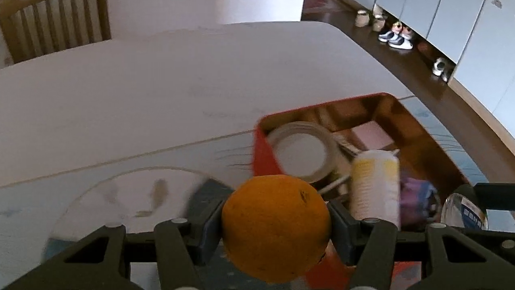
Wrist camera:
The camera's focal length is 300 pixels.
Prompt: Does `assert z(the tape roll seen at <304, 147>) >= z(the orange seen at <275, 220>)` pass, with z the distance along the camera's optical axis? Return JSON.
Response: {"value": "yes"}

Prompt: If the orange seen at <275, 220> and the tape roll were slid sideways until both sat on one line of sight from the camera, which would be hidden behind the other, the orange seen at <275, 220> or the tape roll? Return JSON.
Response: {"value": "the tape roll"}

